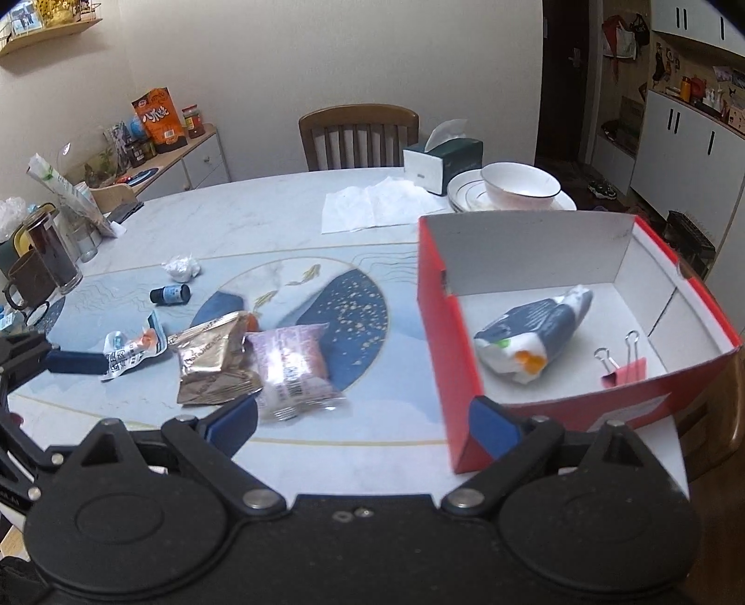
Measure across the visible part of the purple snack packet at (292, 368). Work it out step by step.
Real size ≈ 8.0 cm
Edge pixels: (285, 327), (301, 412)
Size in the image = sqrt((301 - 285)^2 + (412 - 327)^2) = 86 px
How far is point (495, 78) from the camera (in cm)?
100.3
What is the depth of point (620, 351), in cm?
31.1
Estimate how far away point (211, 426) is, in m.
0.096
